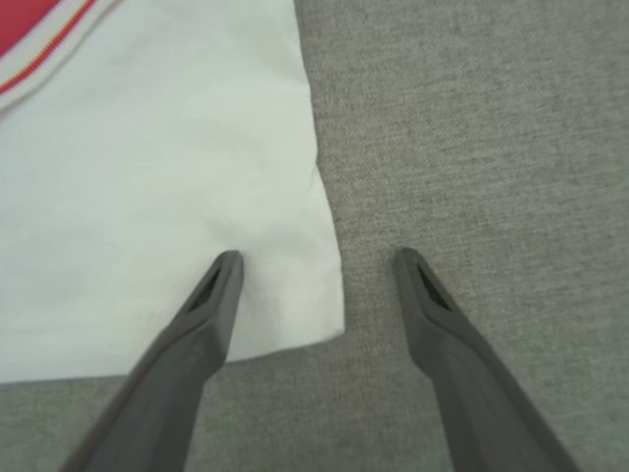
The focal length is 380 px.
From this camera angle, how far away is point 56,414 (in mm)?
99

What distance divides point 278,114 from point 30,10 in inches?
3.25

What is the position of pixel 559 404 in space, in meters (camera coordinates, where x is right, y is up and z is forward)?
(0.060, -0.041, 0.094)

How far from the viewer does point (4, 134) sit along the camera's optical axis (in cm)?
10.6

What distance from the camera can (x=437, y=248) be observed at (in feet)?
0.330

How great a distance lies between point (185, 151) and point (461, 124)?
0.254ft

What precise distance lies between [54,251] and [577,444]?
0.469 ft

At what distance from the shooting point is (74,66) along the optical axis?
108 mm

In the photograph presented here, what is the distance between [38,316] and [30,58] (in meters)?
0.075

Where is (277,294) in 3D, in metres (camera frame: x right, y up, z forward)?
(-0.009, -0.015, 0.100)

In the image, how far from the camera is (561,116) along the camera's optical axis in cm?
10.5

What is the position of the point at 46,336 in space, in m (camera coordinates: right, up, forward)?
(-0.073, -0.027, 0.101)

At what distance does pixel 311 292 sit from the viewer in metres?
0.099

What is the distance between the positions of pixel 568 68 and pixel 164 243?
12.4 cm

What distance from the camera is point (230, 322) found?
89mm

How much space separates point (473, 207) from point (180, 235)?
7.9 cm

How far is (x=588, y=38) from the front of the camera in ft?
0.358

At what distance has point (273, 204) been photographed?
0.101 m
